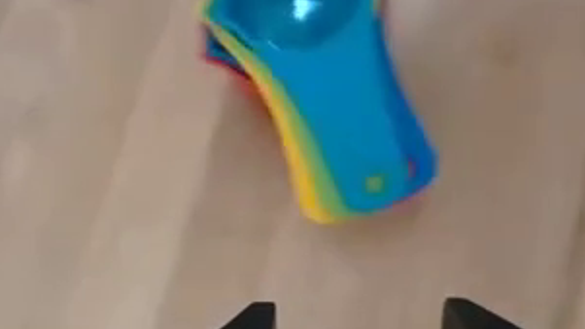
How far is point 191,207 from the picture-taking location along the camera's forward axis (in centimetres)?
32.5

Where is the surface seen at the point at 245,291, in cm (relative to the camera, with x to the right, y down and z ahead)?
(-2.3, 6.3, 30.9)

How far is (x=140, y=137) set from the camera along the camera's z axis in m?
0.339

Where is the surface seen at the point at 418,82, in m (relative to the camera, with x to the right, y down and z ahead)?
(0.065, -0.042, 0.330)

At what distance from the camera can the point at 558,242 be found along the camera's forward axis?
298 millimetres

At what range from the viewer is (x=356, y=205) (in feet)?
0.858

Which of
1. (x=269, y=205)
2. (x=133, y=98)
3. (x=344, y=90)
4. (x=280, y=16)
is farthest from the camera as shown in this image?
(x=133, y=98)

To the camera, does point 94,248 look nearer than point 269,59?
No

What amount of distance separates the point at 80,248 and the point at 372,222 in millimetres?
151

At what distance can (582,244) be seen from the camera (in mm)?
297

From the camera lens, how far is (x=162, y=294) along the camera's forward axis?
0.313 m

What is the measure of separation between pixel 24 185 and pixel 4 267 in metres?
0.044

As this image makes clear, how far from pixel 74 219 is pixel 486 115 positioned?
21.9 cm

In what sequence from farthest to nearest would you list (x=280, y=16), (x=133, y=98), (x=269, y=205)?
(x=133, y=98) > (x=269, y=205) > (x=280, y=16)

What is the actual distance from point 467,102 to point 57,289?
0.757 ft

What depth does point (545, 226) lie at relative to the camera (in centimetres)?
30.1

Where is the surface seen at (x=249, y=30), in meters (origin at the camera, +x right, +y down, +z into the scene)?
(-0.019, -0.058, 0.282)

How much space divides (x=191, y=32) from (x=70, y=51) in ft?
0.226

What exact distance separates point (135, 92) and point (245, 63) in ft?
0.316

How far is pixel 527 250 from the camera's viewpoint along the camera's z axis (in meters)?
0.299

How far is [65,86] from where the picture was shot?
0.353m

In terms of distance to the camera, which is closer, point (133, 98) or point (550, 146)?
point (550, 146)

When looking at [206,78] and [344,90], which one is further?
[206,78]
